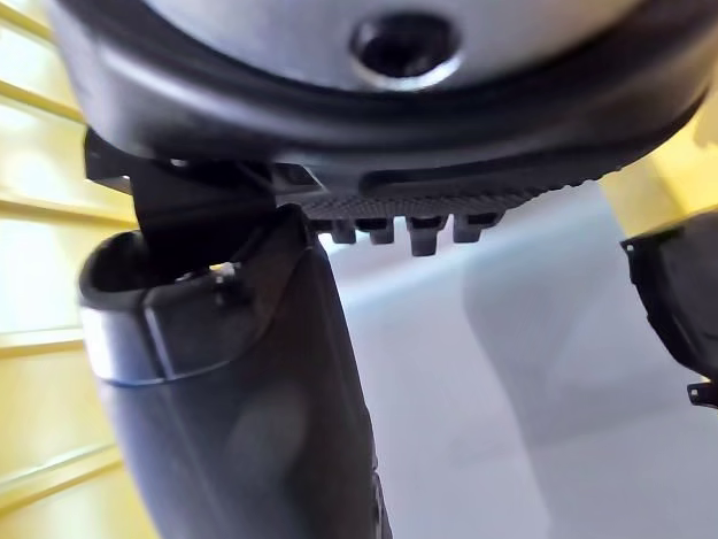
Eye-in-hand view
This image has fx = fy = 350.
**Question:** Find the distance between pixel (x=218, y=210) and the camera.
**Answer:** 7.2 cm.

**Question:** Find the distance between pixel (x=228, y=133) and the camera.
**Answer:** 5.9 cm.

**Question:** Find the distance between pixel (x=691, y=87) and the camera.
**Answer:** 5.4 cm.

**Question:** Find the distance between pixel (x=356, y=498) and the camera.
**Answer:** 7.6 cm.

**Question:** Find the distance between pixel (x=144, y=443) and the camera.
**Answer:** 5.5 cm.

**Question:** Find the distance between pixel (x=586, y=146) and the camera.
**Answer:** 6.0 cm.

